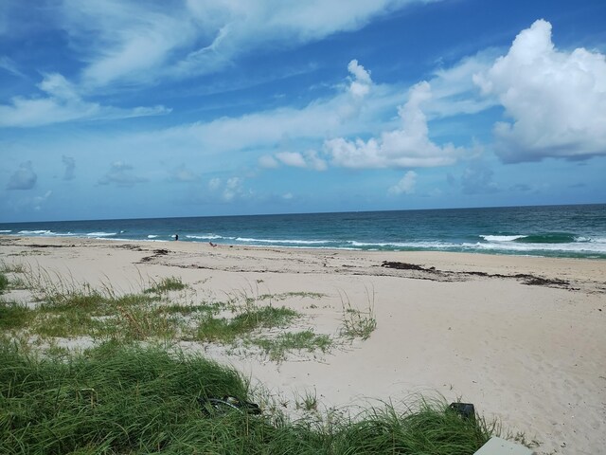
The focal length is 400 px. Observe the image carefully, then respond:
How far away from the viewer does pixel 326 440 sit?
349 cm

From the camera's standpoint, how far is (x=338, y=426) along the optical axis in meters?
3.93

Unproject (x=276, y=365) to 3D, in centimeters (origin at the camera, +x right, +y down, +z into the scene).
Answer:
(-40, 213, 614)

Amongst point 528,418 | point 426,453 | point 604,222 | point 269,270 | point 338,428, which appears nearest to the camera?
point 426,453

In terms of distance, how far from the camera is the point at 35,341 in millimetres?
6504

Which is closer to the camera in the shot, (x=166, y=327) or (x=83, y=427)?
(x=83, y=427)

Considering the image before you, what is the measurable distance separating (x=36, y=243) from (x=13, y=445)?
43.8 meters

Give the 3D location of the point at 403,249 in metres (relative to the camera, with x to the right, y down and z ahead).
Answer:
(8.65, 1.91, 34.09)

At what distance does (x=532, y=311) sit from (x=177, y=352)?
9219 millimetres

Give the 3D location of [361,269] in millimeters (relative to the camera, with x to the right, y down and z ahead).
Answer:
(2830, 2048, 19312)

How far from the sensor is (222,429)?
11.0 ft

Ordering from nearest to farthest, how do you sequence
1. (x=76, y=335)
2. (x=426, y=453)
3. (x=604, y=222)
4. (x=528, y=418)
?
(x=426, y=453)
(x=528, y=418)
(x=76, y=335)
(x=604, y=222)

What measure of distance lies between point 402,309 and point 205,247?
1021 inches

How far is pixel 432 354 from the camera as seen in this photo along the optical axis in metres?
6.99

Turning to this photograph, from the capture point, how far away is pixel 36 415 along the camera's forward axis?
3.41 m

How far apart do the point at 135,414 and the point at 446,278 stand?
15.2 m

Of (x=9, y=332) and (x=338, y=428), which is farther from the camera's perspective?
(x=9, y=332)

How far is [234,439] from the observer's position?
10.8 feet

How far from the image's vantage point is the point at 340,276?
53.5 feet

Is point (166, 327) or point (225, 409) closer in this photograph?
point (225, 409)

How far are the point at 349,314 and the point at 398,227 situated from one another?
5736 centimetres

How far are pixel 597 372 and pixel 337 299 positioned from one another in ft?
20.9

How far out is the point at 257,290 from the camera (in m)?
12.7
